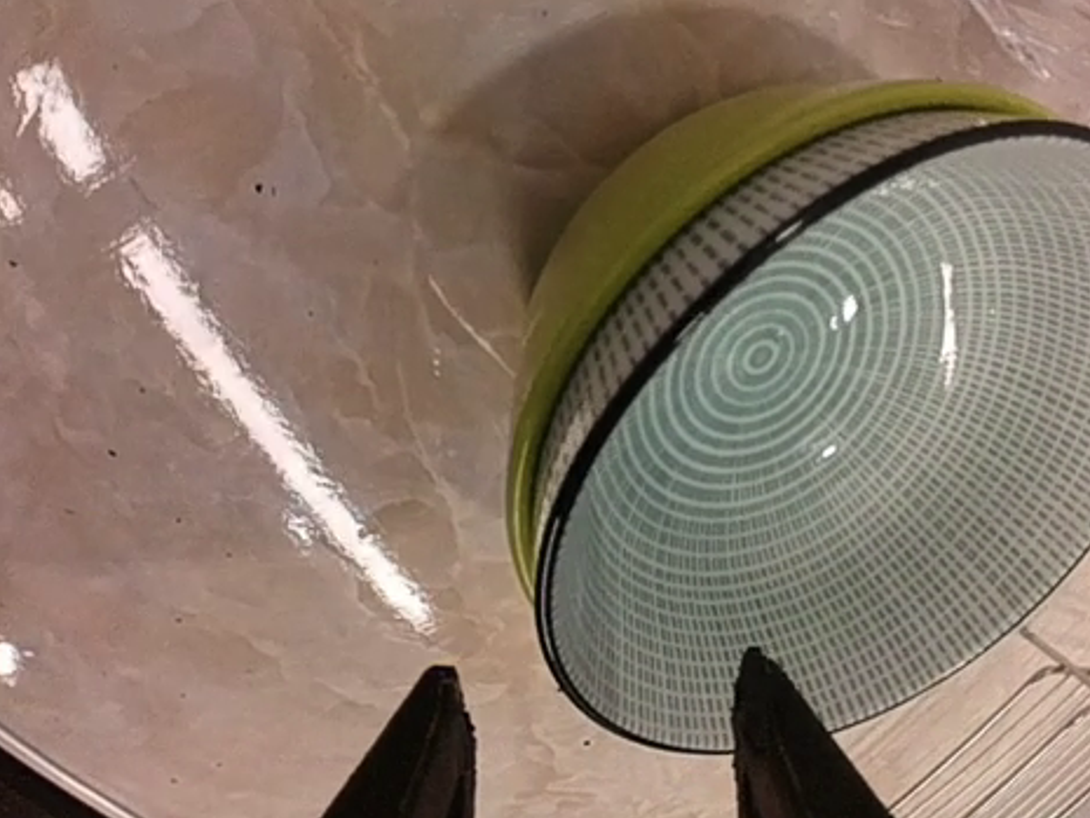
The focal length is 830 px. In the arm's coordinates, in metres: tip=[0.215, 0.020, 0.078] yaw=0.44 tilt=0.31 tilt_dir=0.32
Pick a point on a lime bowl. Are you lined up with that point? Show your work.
Lime bowl: at (612, 261)
Spot straight below the gripper: (579, 646)
Offset right in the picture ≈ 0.010 m
Offset up in the picture ≈ 0.047 m
Picture right, in the arm's axes = (cos(yaw), sin(yaw)) = (cos(0.44), sin(0.44)) = (0.905, 0.426)
Picture up, in the arm's axes = (-sin(yaw), cos(yaw)) = (-0.426, 0.905)
Move = offset right * picture right + offset up * picture up = 0.010 * (0.905, 0.426) + 0.047 * (-0.426, 0.905) = (-0.011, 0.047) m
Goal = tip + move = (0.215, 0.020) + (-0.011, 0.047) = (0.204, 0.067) m
Length of the move = sqrt((-0.011)^2 + 0.047^2) = 0.048 m
Lined up (within 0.02 m)? 0.048 >= 0.02, so no
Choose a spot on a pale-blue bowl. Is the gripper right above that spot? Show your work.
Pale-blue bowl: at (870, 427)
Spot straight below the gripper: (579, 646)
Offset right in the picture ≈ 0.071 m
Offset up in the picture ≈ -0.010 m (measured in the arm's xy plane; from this camera angle, the point appears above the landing spot)
Picture right, in the arm's axes = (cos(yaw), sin(yaw)) = (cos(0.44), sin(0.44)) = (0.905, 0.426)
Picture up, in the arm's axes = (-sin(yaw), cos(yaw)) = (-0.426, 0.905)
Move = offset right * picture right + offset up * picture up = 0.071 * (0.905, 0.426) + (-0.010) * (-0.426, 0.905) = (0.069, 0.021) m
Goal = tip + move = (0.215, 0.020) + (0.069, 0.021) = (0.284, 0.041) m
Length of the move = sqrt(0.069^2 + 0.021^2) = 0.072 m
Lined up (within 0.02 m)? 0.072 >= 0.02, so no
